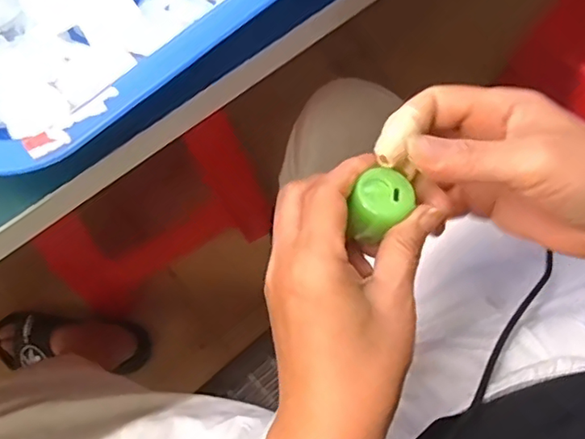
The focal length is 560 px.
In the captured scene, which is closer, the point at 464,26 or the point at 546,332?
the point at 546,332

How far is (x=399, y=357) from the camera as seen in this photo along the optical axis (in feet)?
0.797

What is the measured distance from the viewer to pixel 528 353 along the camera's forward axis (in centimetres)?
38.3

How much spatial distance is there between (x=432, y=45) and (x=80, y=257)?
2.629 feet

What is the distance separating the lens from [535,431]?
274 mm

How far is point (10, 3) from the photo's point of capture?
0.269m

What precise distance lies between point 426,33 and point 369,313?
1.036 m

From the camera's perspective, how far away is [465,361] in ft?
1.251

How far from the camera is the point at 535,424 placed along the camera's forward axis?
0.280 meters

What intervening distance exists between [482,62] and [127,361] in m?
0.920

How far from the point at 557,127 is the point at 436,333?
0.201 metres

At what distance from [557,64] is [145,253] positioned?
674mm

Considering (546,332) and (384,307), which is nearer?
(384,307)

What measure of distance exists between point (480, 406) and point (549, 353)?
83mm

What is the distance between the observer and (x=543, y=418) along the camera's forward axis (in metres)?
0.283

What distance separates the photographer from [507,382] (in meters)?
0.359

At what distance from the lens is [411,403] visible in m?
0.366

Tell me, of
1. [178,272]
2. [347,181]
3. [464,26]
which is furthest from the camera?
[464,26]

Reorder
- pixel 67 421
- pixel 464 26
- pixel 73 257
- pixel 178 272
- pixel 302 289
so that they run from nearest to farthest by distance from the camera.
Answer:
pixel 302 289
pixel 67 421
pixel 73 257
pixel 178 272
pixel 464 26

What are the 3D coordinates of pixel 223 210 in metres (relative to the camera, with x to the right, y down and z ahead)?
(-0.121, -0.015, 0.989)

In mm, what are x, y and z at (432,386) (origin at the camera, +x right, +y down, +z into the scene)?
(92, 111, 369)

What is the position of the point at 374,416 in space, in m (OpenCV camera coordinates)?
(0.035, 0.083, 0.234)
